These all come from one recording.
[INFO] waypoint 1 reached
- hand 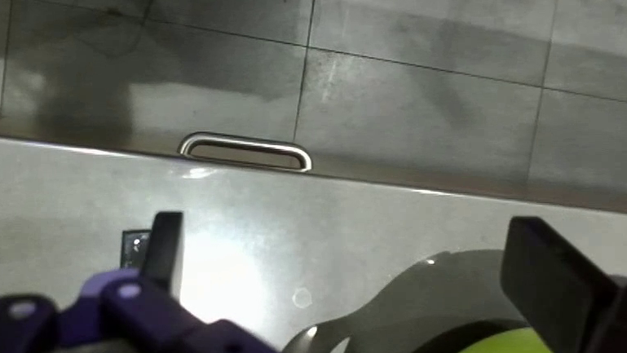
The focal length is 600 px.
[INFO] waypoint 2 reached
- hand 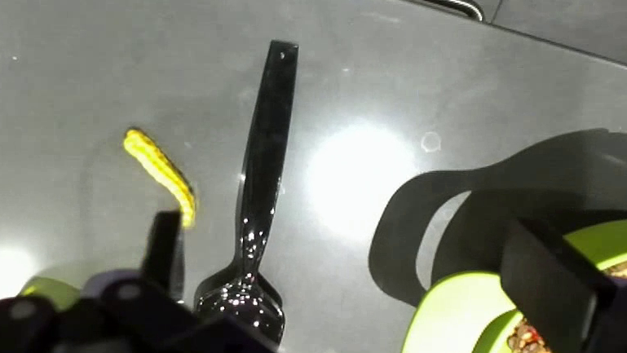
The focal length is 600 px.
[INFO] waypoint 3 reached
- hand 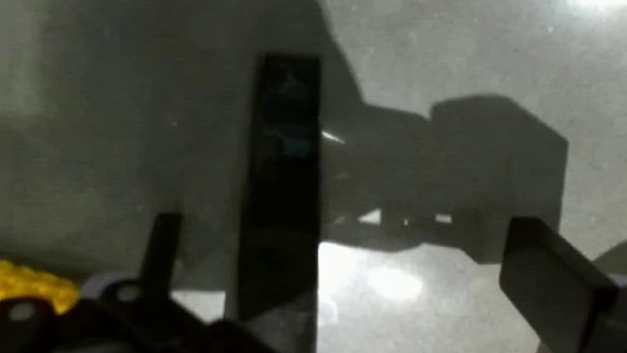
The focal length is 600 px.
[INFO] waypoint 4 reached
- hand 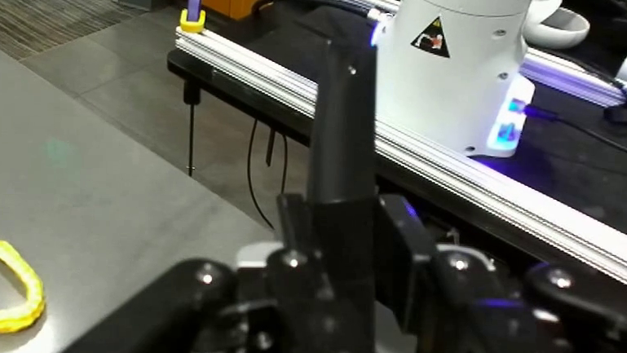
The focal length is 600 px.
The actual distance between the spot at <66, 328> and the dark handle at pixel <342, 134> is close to 0.22 m.
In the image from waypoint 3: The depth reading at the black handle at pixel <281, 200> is 0.16 m.
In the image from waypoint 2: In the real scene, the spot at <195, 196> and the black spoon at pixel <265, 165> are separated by 0.05 m, point to point.
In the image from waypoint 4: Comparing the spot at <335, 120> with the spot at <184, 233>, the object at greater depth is the spot at <184, 233>.
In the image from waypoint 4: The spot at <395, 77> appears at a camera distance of 0.60 m.
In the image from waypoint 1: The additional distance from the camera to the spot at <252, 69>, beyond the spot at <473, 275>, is 0.86 m.
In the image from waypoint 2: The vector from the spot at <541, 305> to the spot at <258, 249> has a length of 0.25 m.
